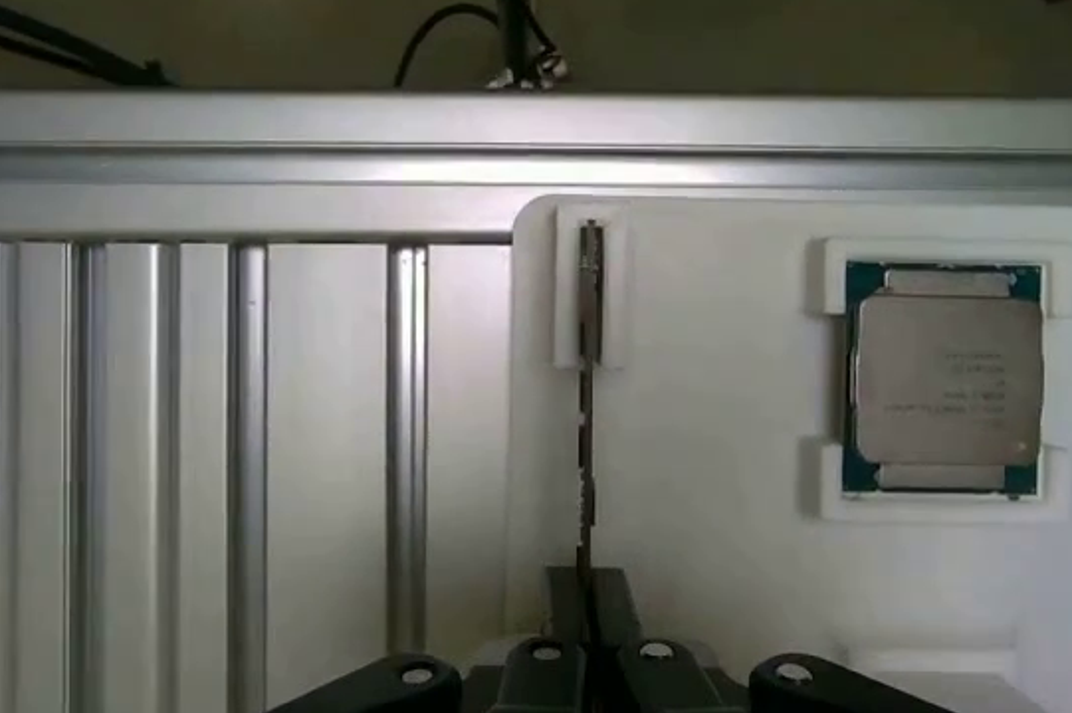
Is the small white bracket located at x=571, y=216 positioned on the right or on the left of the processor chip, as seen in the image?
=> Left
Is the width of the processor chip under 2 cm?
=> No
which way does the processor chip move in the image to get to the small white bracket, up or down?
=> Up
